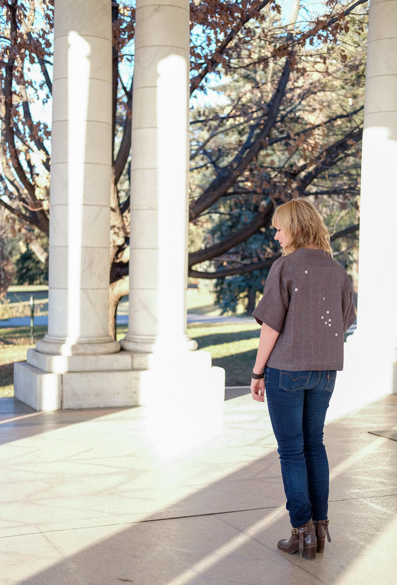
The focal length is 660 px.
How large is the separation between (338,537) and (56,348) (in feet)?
15.6

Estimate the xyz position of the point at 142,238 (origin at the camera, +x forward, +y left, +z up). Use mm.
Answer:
(8461, 724, 696)

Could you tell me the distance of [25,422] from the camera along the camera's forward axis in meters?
7.22

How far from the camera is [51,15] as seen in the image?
37.8 feet

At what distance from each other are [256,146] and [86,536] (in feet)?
31.8

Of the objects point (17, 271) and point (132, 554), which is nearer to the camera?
point (132, 554)

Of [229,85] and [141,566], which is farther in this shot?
[229,85]

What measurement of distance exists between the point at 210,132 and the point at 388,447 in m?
12.8

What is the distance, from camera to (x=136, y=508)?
15.5 feet

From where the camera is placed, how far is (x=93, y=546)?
402cm

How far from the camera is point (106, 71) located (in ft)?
27.0

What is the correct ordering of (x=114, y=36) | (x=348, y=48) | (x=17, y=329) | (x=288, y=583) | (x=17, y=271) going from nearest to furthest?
(x=288, y=583) < (x=114, y=36) < (x=348, y=48) < (x=17, y=329) < (x=17, y=271)

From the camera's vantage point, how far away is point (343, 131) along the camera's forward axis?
56.6 ft

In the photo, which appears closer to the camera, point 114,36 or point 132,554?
point 132,554

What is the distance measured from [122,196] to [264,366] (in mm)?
32794

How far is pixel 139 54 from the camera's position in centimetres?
834

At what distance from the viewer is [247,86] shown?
1898 centimetres

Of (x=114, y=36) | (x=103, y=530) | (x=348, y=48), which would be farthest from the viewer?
(x=348, y=48)

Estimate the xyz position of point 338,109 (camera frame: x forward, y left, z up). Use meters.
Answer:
(20.69, -4.42, 5.77)

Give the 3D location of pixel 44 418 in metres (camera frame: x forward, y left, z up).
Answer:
(7.42, 1.74, -1.42)

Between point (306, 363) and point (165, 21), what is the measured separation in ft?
19.6

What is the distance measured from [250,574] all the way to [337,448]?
2.97 m

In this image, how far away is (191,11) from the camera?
10672 mm
